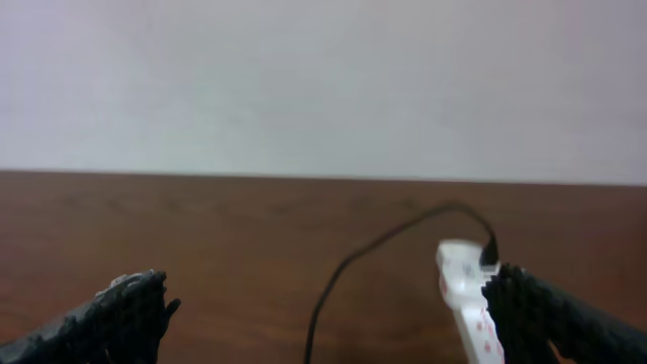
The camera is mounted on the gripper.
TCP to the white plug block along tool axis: 20 cm.
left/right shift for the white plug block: 15 cm right.
